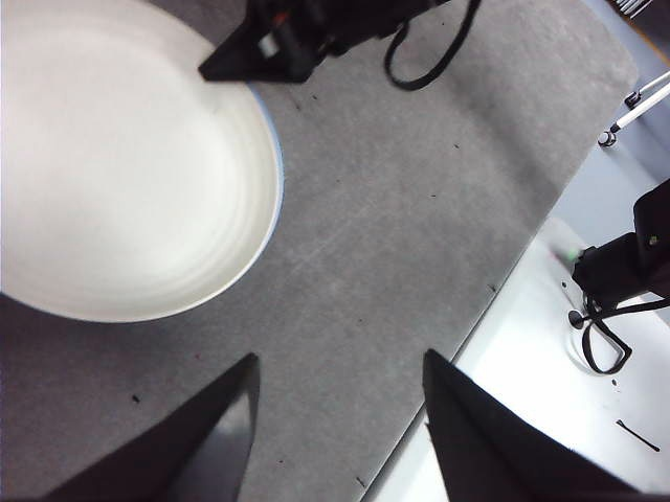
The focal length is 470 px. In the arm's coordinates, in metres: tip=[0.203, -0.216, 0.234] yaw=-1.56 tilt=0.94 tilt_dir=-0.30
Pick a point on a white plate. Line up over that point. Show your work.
White plate: at (142, 167)
Where the gripper would land: (215, 457)
Offset right in the picture ~ -0.074 m
Offset up in the picture ~ 0.155 m
Picture right, in the arm's axes = (cos(yaw), sin(yaw)) = (cos(-1.56), sin(-1.56)) = (0.011, -1.000)
Picture up, in the arm's axes = (-sin(yaw), cos(yaw)) = (1.000, 0.011)
Move = offset right * picture right + offset up * picture up = -0.074 * (0.011, -1.000) + 0.155 * (1.000, 0.011) = (0.154, 0.076) m
Target = tip + move = (0.203, -0.216) + (0.154, 0.076) = (0.357, -0.140) m
Length of the move = sqrt(0.154**2 + 0.076**2) = 0.172 m
Lined up to begin with (within 0.02 m)? 0.172 >= 0.02, so no
